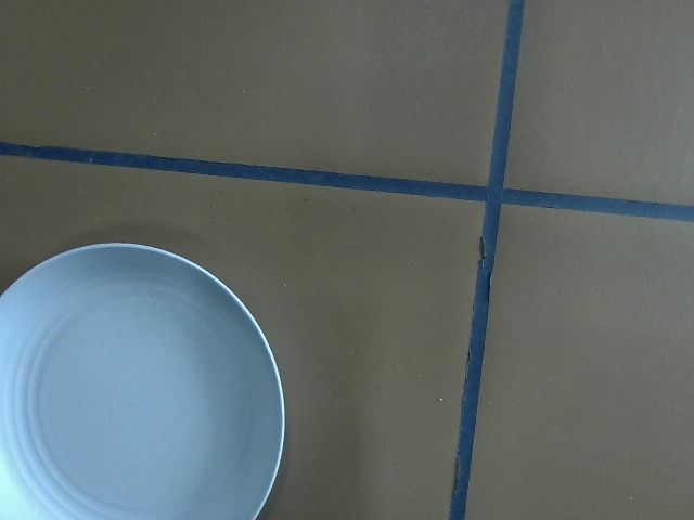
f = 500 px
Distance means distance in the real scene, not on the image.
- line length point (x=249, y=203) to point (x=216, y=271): 55 mm
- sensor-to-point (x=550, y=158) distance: 338 mm
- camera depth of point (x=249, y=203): 357 mm
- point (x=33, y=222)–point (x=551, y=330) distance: 380 mm
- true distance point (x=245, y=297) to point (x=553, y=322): 213 mm
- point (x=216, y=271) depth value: 359 mm
